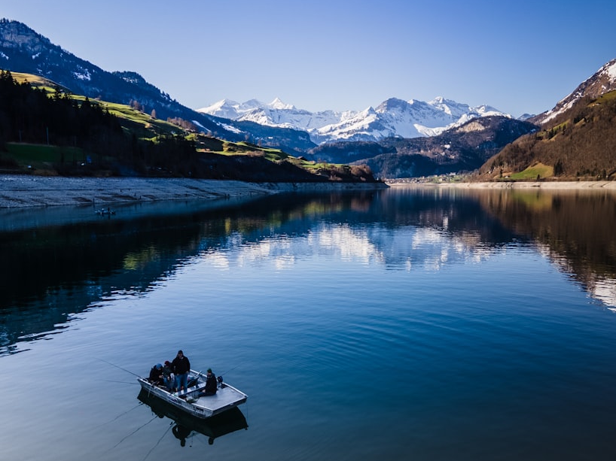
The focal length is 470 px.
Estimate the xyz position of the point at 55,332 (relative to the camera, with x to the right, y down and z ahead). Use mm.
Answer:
(-19843, 8059, 37549)

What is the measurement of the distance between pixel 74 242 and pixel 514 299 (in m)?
69.9

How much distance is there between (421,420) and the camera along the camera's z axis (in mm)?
21911

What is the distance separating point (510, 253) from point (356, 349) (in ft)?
162

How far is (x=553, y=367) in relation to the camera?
27.8m

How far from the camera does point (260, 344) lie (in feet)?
110

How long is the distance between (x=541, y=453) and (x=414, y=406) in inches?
247

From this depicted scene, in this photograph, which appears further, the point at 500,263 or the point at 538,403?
the point at 500,263

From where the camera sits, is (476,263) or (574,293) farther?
(476,263)

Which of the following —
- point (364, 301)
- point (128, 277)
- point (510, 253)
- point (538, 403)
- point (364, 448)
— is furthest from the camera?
point (510, 253)

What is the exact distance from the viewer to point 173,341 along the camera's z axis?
3469 centimetres

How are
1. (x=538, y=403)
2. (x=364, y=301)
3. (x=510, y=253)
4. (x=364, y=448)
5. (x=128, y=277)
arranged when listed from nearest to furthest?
(x=364, y=448) → (x=538, y=403) → (x=364, y=301) → (x=128, y=277) → (x=510, y=253)

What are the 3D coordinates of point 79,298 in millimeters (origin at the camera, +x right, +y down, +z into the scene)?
(-22847, 6939, 47789)

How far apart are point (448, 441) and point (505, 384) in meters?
7.34

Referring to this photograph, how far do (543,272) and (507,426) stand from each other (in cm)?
4134

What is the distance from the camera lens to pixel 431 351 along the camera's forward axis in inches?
1227

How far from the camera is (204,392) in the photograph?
76.9ft

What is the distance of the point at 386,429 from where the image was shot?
69.8ft

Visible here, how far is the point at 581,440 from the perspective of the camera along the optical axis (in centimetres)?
1971

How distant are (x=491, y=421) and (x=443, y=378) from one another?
5117 mm

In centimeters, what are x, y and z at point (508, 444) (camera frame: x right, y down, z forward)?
(867, 928, 1959)

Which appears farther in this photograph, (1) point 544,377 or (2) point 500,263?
(2) point 500,263

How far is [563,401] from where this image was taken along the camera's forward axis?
921 inches
